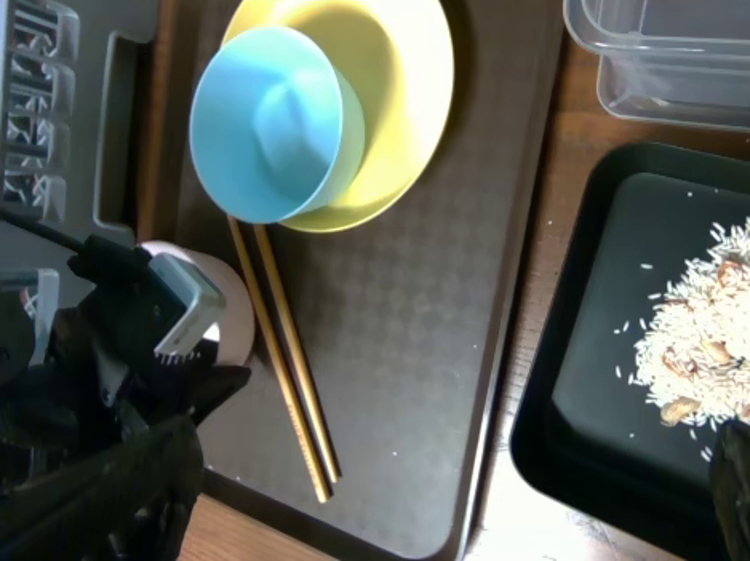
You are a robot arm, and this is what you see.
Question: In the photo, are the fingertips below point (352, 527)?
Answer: No.

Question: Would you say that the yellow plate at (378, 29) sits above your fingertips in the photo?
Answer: Yes.

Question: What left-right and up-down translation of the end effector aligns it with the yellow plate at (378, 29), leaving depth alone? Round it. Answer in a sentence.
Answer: The end effector points straight at the yellow plate after shifting 5 centimeters left and 8 centimeters up.

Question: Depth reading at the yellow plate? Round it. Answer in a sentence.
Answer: Looking through the camera, the yellow plate is about 33 centimeters away.

